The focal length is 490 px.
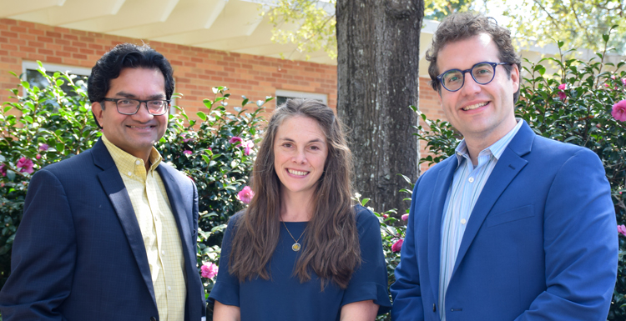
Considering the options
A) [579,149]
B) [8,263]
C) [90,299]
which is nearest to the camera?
[579,149]

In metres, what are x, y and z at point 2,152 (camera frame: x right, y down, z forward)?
(-2.20, -0.06, 3.46)

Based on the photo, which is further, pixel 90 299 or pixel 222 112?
pixel 222 112

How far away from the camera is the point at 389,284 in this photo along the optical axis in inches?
106

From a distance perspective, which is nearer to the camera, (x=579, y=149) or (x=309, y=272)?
(x=579, y=149)

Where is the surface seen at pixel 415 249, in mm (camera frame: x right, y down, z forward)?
(444, 387, 2117)

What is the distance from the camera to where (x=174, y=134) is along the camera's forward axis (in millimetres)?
3766

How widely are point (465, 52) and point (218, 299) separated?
1437mm

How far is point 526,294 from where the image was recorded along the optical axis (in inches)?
64.0

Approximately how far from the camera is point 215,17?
6.99 m

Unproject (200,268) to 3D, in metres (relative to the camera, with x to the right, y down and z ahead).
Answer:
(-0.70, 0.67, 3.03)

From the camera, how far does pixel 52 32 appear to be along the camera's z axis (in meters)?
6.77

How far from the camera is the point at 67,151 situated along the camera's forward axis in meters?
3.51

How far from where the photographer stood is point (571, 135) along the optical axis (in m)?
3.05

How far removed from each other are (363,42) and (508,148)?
2.35 metres

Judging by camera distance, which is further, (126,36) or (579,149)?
(126,36)

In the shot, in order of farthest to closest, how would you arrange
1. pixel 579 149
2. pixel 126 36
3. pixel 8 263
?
pixel 126 36 > pixel 8 263 > pixel 579 149

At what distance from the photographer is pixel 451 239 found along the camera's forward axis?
6.21 feet

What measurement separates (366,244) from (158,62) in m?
1.30

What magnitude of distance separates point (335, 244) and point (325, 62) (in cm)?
745

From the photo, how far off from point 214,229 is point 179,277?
3.08ft

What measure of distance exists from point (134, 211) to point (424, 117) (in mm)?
2026

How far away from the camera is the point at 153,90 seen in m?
2.30
